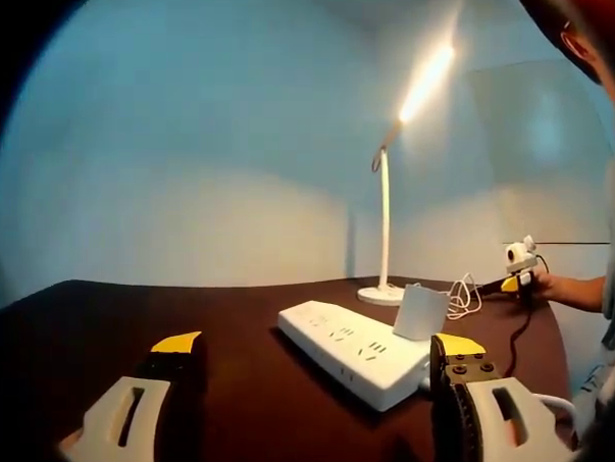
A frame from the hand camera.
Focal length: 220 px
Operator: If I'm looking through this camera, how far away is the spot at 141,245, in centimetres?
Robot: 43.8 cm
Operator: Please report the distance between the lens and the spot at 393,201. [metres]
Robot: 0.944 m
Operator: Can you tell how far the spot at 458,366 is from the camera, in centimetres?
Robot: 6.0 cm
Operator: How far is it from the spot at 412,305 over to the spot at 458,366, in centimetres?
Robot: 12.8 cm
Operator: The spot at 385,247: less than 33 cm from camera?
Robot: No
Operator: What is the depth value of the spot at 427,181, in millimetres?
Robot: 777 mm
